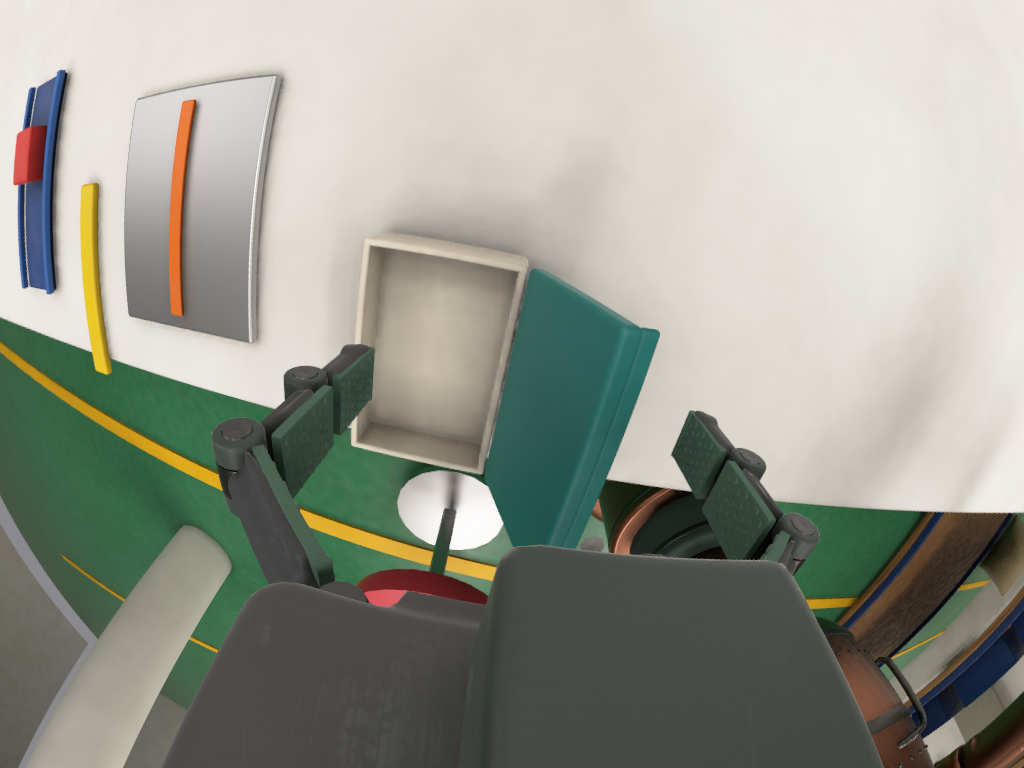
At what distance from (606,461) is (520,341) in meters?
0.091

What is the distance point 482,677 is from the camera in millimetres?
24

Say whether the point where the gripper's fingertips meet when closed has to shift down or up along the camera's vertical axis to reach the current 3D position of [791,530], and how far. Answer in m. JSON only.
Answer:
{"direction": "down", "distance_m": 0.036}

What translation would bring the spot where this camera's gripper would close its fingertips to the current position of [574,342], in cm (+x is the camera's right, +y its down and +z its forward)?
(1.8, -2.7, 0.3)

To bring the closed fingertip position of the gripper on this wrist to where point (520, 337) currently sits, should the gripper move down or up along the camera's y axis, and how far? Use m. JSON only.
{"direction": "up", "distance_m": 0.035}

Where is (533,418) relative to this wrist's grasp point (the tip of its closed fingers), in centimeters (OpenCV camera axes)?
(0.2, 0.9, 3.9)

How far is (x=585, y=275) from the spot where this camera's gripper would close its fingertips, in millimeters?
138

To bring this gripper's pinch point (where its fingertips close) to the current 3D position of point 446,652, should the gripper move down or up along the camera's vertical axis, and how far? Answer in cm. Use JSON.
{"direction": "down", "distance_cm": 2.2}

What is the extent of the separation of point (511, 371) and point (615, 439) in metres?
0.093

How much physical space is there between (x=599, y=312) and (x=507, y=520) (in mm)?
142

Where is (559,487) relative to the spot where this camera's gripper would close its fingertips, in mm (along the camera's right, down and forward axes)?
(13, 38, 9)

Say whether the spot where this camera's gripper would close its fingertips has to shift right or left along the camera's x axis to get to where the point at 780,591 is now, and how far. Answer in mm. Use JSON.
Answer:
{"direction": "right", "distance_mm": 17}

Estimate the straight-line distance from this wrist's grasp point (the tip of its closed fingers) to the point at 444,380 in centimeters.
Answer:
13.5

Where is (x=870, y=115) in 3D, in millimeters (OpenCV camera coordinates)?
(304, -228, 195)

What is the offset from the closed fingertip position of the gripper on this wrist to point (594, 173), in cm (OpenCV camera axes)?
(4.6, -14.9, 7.2)

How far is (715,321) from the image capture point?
0.282 m

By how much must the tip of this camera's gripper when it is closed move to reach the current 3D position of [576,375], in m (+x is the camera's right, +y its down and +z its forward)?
(0.019, -0.012, 0.000)

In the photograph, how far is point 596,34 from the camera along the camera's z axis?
0.200 m

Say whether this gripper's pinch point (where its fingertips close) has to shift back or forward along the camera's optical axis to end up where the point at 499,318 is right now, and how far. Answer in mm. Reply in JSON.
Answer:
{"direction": "forward", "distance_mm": 101}

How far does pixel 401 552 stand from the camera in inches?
57.85
